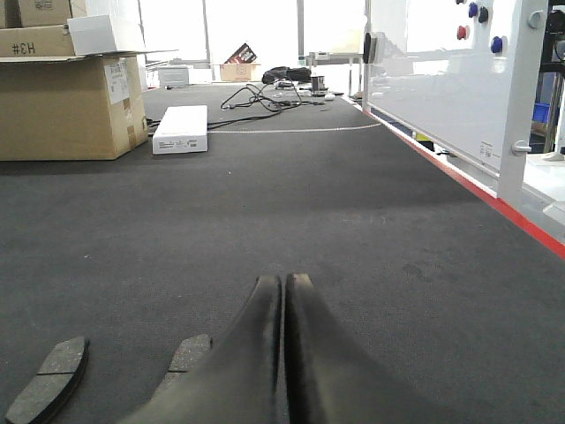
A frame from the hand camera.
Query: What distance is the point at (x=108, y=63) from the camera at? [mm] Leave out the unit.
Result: 1052
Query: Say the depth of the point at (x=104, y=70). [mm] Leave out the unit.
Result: 1036
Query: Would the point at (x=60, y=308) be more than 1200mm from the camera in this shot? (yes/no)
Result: No.
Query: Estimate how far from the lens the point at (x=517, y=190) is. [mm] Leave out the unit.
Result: 757
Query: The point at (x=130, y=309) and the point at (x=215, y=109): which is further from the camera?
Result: point at (x=215, y=109)
